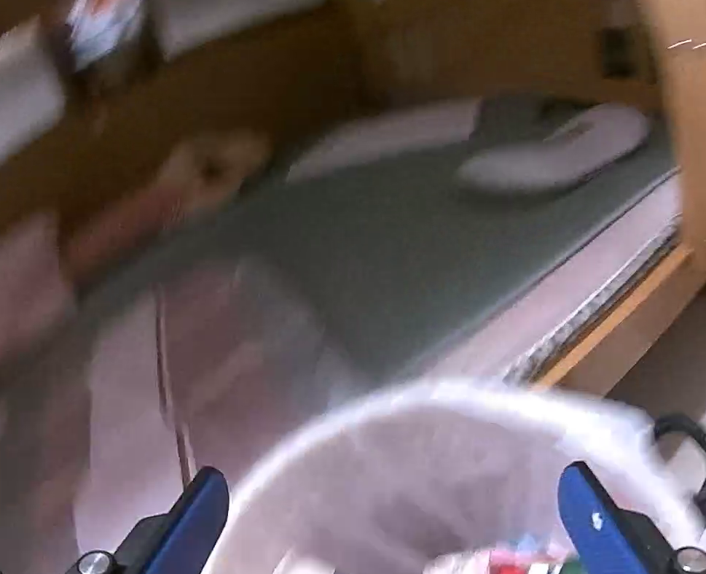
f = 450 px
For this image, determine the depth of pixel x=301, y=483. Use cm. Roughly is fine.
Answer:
About 27 cm
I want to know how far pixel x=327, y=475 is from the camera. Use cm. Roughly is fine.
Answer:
About 28 cm
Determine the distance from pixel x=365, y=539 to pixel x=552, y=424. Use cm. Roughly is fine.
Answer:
About 17 cm
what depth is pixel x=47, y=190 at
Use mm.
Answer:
About 1305 mm
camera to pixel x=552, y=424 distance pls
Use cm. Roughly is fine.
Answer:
About 22 cm
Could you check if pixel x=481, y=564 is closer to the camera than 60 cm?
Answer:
Yes
